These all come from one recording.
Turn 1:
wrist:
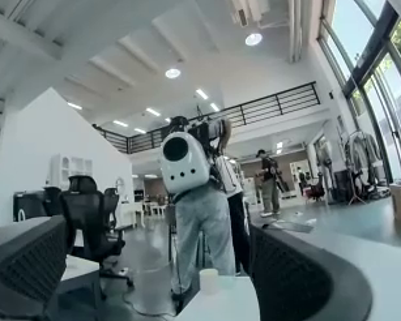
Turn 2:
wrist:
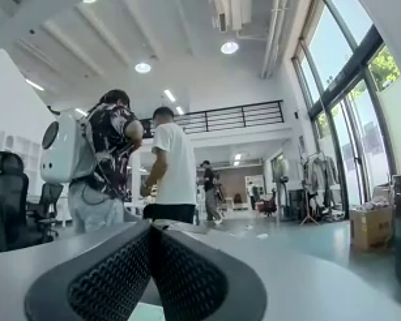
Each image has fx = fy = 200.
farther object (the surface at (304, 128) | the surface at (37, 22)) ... The surface at (304, 128)
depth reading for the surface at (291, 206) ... 506 centimetres
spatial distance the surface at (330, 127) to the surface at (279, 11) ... 284 centimetres
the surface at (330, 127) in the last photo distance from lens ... 407 centimetres
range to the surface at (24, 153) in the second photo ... 291 centimetres
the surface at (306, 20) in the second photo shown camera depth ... 385 centimetres
